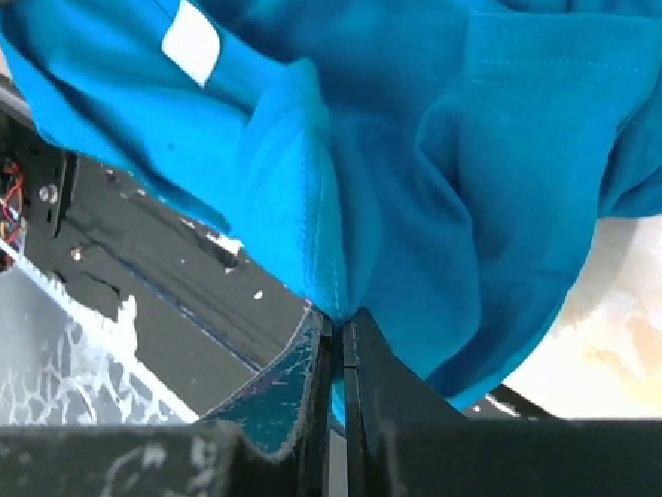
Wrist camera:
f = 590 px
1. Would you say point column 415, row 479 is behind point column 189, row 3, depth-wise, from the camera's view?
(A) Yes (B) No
(B) No
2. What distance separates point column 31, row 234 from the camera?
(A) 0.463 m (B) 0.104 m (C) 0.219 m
(A) 0.463 m
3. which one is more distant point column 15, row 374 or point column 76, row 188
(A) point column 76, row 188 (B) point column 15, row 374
(B) point column 15, row 374
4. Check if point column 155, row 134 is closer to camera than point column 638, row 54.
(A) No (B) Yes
(A) No
